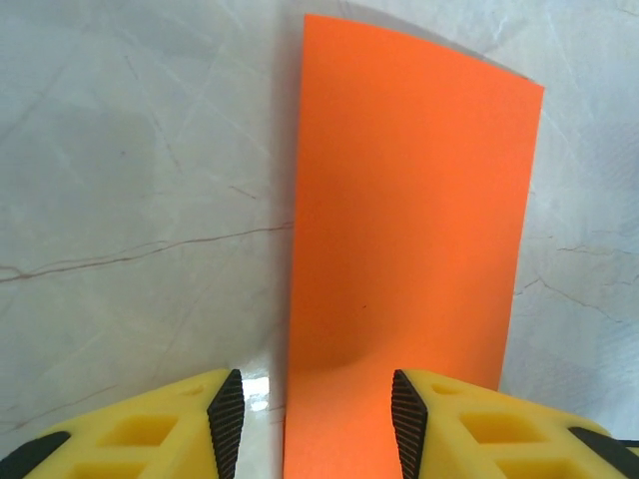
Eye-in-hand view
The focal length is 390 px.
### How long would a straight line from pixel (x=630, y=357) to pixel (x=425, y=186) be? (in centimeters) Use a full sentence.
The Euclidean distance from pixel (x=630, y=357) to pixel (x=425, y=186) measures 20.9 centimetres.

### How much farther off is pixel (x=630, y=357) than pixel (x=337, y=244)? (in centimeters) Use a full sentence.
Along the viewing axis, pixel (x=630, y=357) lies beyond pixel (x=337, y=244) by 12.7 centimetres.

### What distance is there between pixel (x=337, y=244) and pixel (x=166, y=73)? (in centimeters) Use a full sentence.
As the crow flies, pixel (x=337, y=244) to pixel (x=166, y=73) is 5.2 centimetres.

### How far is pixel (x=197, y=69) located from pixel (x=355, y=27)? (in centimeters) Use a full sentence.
The estimated distance from pixel (x=355, y=27) to pixel (x=197, y=69) is 4.0 centimetres.

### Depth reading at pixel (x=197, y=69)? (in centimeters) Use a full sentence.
The camera is separated from pixel (x=197, y=69) by 7.9 centimetres.

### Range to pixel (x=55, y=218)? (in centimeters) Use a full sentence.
Looking through the camera, pixel (x=55, y=218) is about 7.1 centimetres away.

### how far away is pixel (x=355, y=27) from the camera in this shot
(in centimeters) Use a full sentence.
From where the picture was taken, pixel (x=355, y=27) is about 9.4 centimetres away.

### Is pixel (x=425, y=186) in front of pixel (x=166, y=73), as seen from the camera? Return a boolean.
false

